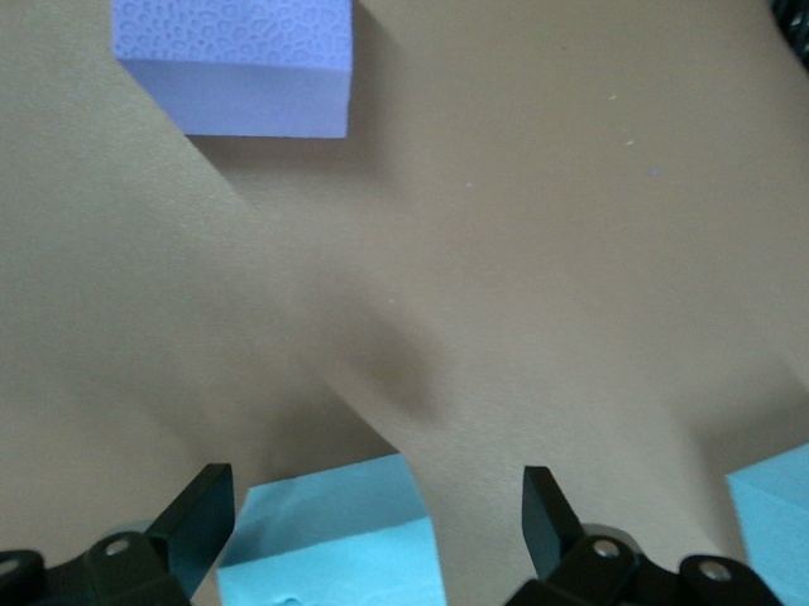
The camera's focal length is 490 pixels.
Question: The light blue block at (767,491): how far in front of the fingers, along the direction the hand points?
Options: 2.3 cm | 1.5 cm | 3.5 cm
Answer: 3.5 cm

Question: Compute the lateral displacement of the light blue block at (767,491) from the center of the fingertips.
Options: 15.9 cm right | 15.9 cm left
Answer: 15.9 cm right

